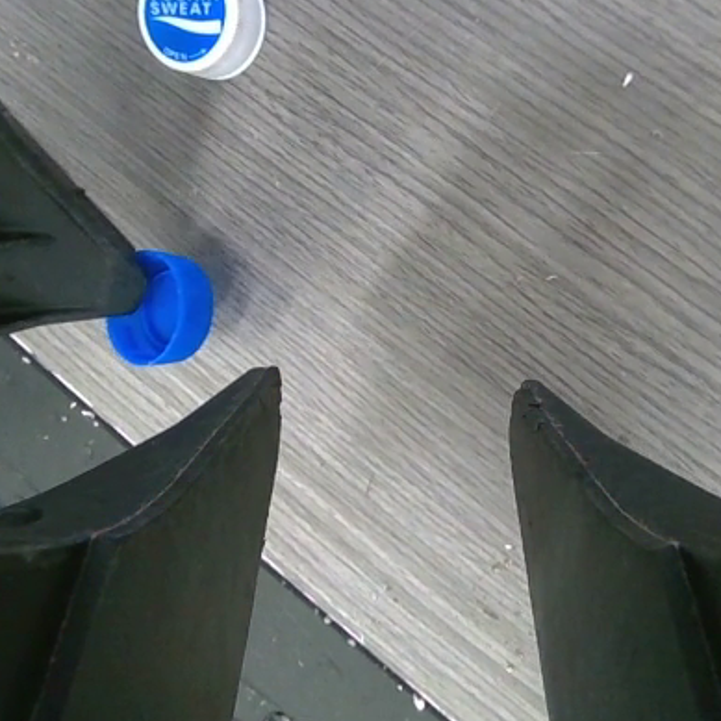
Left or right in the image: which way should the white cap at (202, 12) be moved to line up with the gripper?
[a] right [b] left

[a] right

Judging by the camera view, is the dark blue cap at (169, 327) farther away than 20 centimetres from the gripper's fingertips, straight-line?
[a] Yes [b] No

[b] No

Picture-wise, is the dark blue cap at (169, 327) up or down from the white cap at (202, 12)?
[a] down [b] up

[a] down

